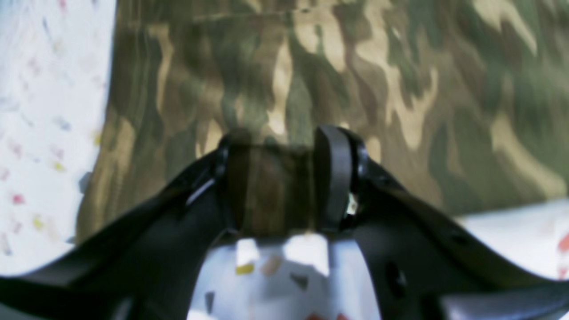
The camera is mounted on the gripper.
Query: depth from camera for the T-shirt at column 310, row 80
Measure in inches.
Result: 6.3 inches
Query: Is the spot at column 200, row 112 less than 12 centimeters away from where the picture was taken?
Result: No
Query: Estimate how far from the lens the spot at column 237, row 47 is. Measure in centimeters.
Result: 17.1 centimeters
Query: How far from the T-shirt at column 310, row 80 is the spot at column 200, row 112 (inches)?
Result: 3.1 inches
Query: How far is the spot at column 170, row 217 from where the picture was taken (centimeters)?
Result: 6.8 centimeters
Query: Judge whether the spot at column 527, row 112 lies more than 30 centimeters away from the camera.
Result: No
